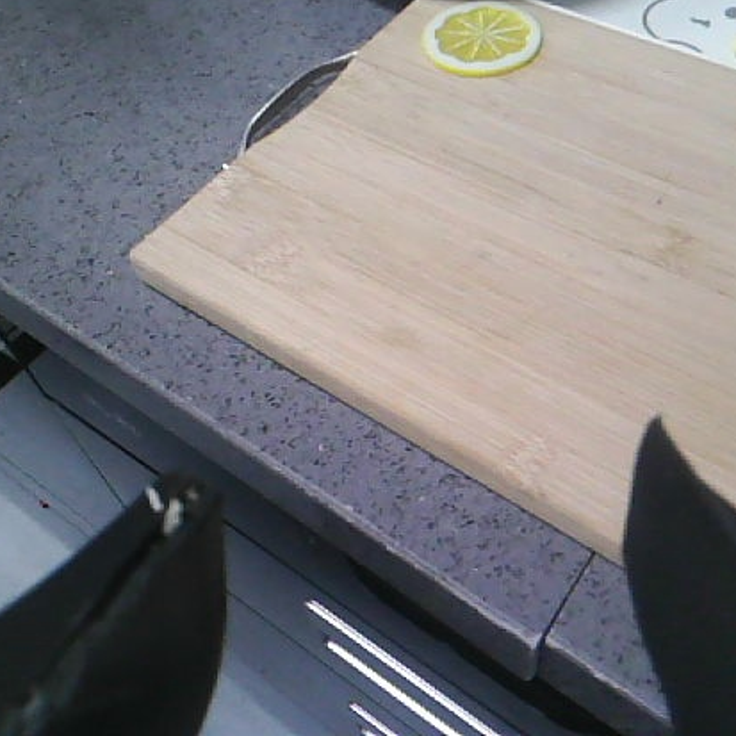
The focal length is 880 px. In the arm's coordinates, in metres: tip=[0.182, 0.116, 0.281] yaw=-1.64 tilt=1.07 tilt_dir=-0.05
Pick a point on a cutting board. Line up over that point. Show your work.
Cutting board: at (585, 255)
Spot straight below the gripper: below the image
Gap right in the image ≈ 0.060 m
Gap up in the image ≈ 0.186 m
Image right, in the arm's axes = (cos(yaw), sin(yaw)) = (cos(-1.64), sin(-1.64)) = (-0.069, -0.998)
Image up, in the arm's axes = (-sin(yaw), cos(yaw)) = (0.998, -0.069)
Move = gap right × image right + gap up × image up = 0.060 × (-0.069, -0.998) + 0.186 × (0.998, -0.069) = (0.181, -0.073) m
New position = tip + move = (0.182, 0.116) + (0.181, -0.073) = (0.363, 0.043) m
Length of the move = √(0.181² + (-0.073)²) = 0.195 m
Lined up to begin with (within 0.02 m)? 0.195 ≥ 0.02, so no
